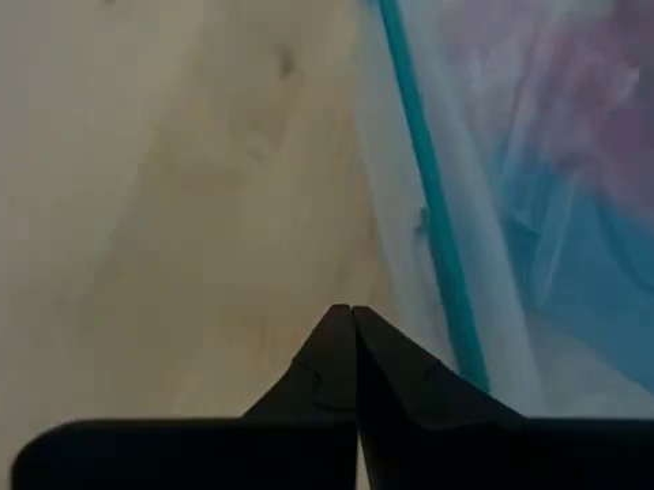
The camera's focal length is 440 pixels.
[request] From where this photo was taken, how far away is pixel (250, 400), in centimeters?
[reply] About 17 cm
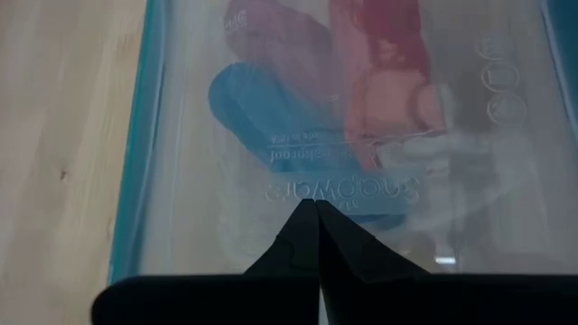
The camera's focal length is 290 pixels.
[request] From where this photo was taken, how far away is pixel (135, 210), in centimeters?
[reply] About 21 cm
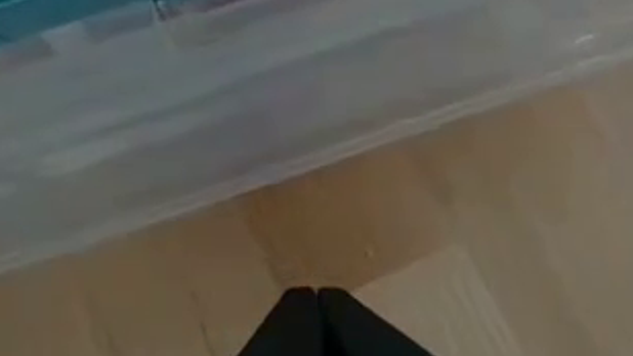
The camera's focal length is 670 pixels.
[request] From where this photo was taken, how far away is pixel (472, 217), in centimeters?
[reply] About 16 cm
